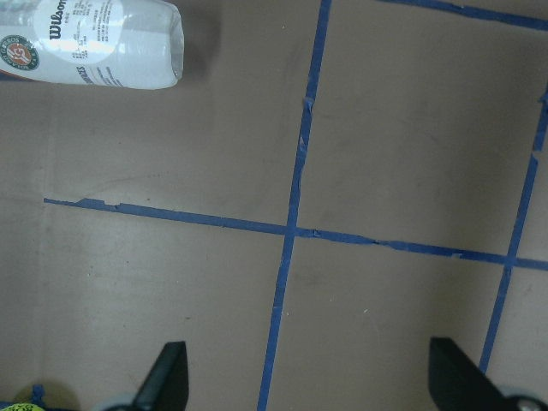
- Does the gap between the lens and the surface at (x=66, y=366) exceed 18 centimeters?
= Yes
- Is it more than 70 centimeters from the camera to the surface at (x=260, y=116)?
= No
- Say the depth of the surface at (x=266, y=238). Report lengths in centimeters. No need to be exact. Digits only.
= 41
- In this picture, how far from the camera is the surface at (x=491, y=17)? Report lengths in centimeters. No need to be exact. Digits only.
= 38
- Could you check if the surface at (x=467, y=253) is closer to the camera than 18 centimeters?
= No
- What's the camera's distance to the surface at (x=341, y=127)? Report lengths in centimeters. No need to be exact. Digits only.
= 39
